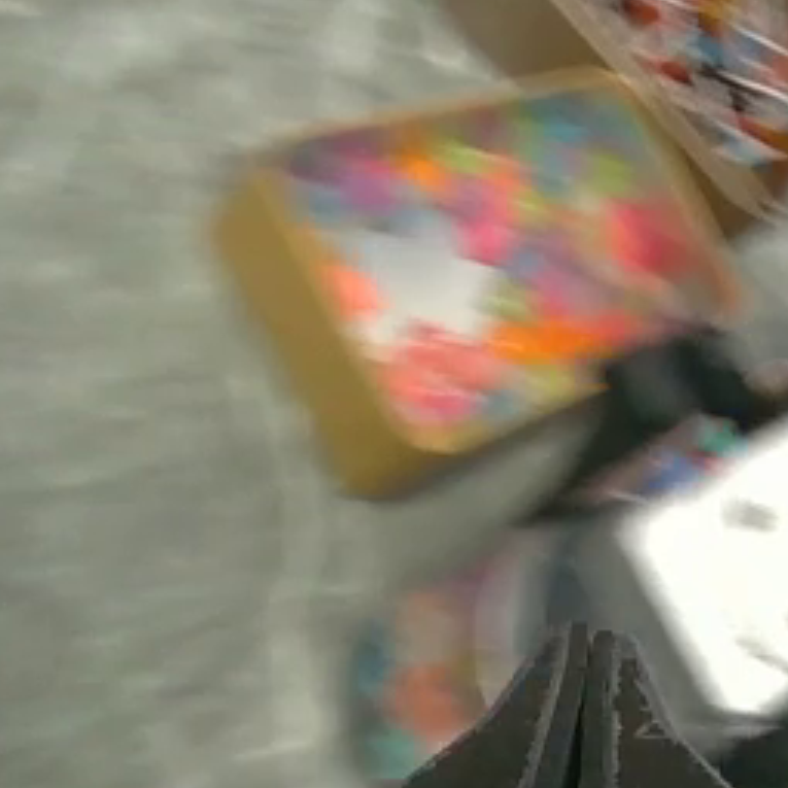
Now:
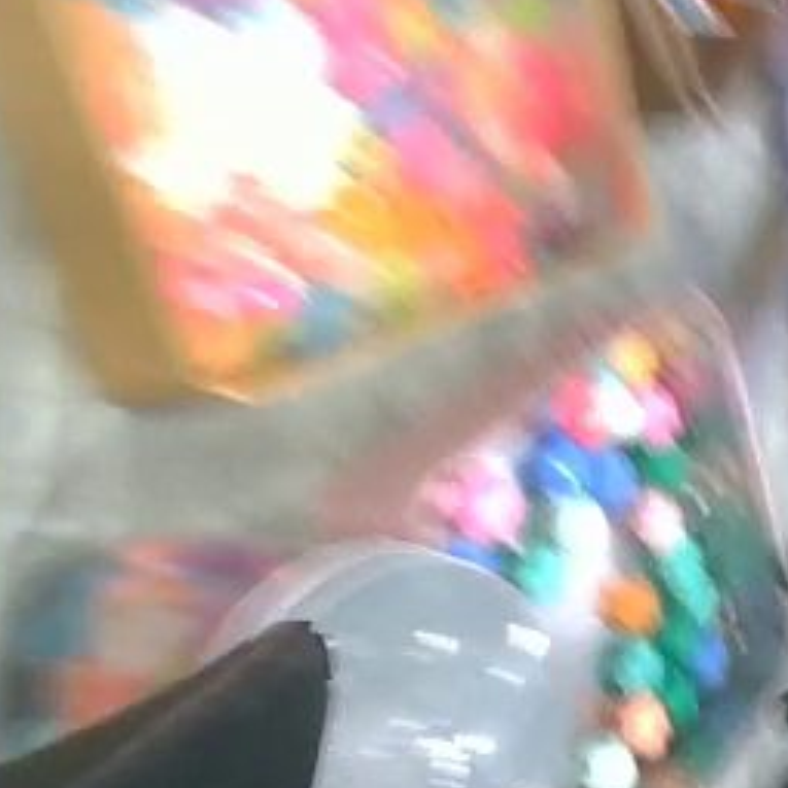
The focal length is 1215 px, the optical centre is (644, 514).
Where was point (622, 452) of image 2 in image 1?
hidden
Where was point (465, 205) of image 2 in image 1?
[591, 322]
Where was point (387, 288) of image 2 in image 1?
[544, 388]
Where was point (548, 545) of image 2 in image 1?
hidden
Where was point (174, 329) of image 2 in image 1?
[389, 411]
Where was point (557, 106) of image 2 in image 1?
[651, 241]
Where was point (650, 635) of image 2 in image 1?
out of view
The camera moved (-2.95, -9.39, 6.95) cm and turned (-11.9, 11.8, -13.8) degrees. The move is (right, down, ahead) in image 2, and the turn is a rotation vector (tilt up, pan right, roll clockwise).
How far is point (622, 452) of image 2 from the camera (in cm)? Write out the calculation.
Same point in image 1: hidden, so can't triangulate
Estimated depth ≈ 46.3 cm
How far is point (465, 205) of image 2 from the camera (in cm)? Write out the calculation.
Same point in image 1: (591, 322)
Lens distortion: small
Without the rotation = (591, 322) rotated by (11.9, -11.8, 13.8) degrees = (410, 3)
Disparity in y = 3 - 205 = -202 px
Pixels from centre = 3 - 514 = -511 px
Depth = (focal length · move down - pixels from centre · move ahead) / disparity = (1215 · (-9.39) - (-511) · 6.95) / (-202) = (-11408.85 - (-3551.45)) / (-202) = -7857.4 / (-202) = 38.9 cm
